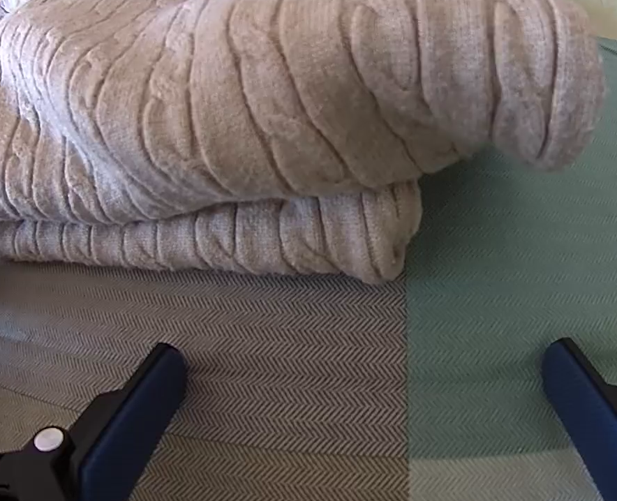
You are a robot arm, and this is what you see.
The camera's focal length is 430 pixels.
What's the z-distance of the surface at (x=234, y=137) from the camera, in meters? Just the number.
0.095
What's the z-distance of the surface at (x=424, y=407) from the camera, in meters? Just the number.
0.116
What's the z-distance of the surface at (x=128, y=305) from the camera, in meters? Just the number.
0.145
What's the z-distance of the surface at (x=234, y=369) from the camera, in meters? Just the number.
0.130
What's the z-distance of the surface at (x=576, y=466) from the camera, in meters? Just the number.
0.099
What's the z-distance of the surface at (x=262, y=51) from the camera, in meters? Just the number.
0.087
